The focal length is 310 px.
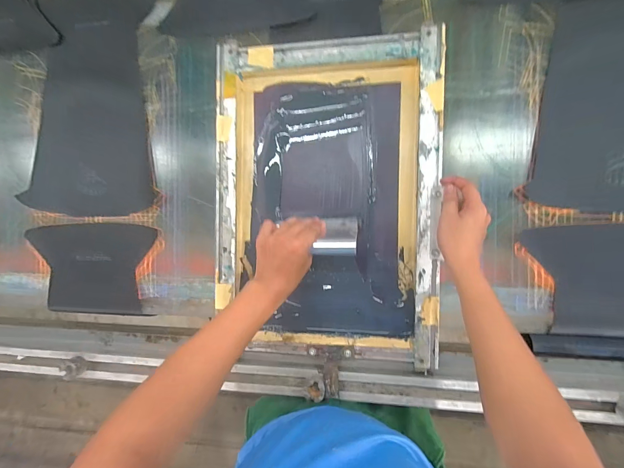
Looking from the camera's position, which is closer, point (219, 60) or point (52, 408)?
point (219, 60)

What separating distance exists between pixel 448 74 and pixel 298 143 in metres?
0.283

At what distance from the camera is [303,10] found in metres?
0.553

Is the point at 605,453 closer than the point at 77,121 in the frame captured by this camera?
No

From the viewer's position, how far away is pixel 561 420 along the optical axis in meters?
0.306

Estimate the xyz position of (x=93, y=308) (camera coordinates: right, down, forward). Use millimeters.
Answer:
(-462, 158, 672)

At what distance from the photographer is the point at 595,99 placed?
48.6 centimetres

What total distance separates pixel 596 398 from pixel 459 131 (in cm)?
46.7

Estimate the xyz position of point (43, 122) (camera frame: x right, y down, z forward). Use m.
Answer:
(-0.545, -0.228, 0.644)

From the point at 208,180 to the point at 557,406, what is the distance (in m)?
0.616

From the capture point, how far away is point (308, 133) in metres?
0.563

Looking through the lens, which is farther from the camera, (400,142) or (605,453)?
(605,453)

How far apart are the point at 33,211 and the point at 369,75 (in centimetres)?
73.7

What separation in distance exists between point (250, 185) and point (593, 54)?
61.4 centimetres

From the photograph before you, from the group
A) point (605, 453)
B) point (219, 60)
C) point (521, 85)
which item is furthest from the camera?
point (605, 453)

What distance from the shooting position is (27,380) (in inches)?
58.95

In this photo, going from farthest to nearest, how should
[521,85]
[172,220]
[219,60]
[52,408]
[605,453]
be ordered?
[52,408] → [605,453] → [172,220] → [219,60] → [521,85]

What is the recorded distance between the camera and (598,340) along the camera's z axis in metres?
0.493

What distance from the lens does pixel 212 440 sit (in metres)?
1.365

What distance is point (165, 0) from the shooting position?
23.29 inches

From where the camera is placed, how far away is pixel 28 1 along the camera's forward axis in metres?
0.634

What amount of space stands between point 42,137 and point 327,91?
1.916 feet

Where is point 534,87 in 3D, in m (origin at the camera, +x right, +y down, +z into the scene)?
(0.361, -0.237, 0.489)
